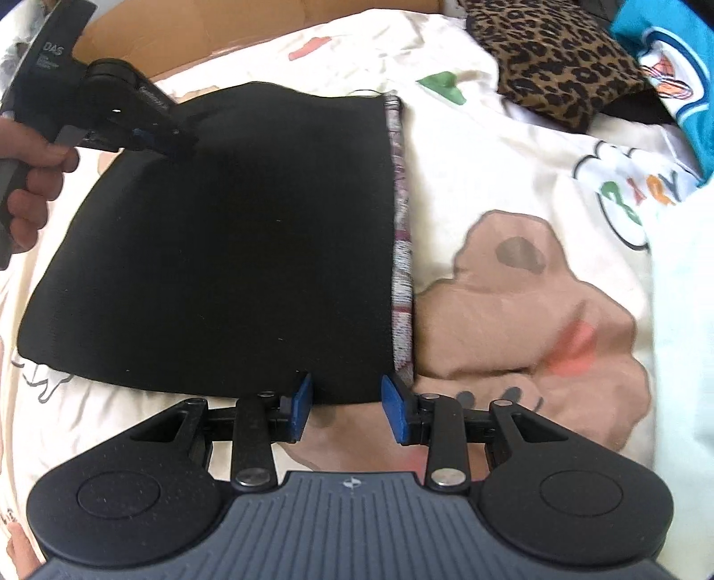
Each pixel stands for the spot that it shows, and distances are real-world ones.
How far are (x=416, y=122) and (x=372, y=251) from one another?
0.146m

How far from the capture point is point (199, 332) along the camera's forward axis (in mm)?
177

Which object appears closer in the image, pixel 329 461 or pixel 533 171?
pixel 329 461

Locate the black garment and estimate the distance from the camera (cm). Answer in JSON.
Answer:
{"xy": [232, 249], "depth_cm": 18.9}

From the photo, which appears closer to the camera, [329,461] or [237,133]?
[329,461]

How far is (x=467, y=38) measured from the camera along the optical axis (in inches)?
11.71

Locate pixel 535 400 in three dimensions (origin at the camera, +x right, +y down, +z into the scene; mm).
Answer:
(94, 50, 149)

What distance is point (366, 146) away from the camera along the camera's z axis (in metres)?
0.217

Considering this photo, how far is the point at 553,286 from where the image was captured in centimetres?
17.4

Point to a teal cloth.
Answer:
(670, 58)

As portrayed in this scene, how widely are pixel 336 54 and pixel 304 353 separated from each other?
0.372m

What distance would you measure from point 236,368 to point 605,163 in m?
0.311

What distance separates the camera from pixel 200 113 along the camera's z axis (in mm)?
227

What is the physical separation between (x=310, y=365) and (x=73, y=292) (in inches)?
8.75

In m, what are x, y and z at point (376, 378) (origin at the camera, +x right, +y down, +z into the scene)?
(0.011, 0.036, 0.158)

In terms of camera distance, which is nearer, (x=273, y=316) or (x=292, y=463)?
(x=292, y=463)

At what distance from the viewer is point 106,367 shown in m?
0.181

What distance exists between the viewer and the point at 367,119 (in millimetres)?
235

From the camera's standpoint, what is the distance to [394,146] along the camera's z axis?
221 mm
